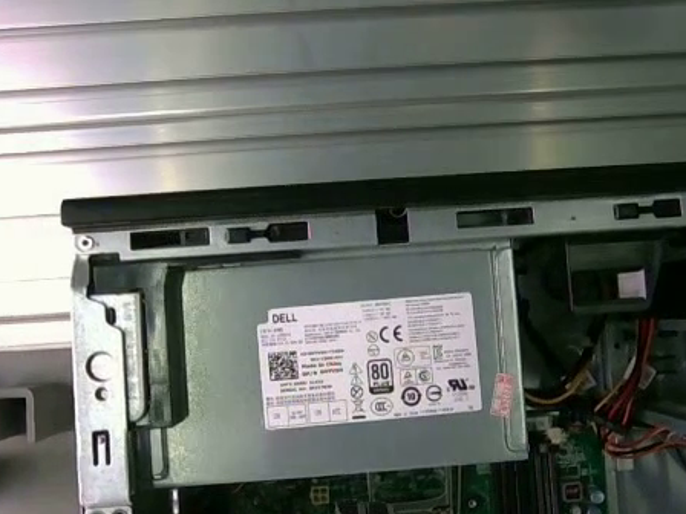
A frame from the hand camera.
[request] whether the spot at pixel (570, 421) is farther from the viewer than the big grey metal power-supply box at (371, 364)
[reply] yes
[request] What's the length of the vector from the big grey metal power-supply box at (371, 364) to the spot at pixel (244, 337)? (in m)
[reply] approximately 0.046 m
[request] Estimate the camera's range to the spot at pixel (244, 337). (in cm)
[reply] approximately 21.3 cm
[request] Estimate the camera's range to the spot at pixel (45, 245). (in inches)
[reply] approximately 14.6 in
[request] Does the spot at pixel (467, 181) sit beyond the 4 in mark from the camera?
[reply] yes
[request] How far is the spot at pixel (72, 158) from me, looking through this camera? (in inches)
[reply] approximately 14.9 in
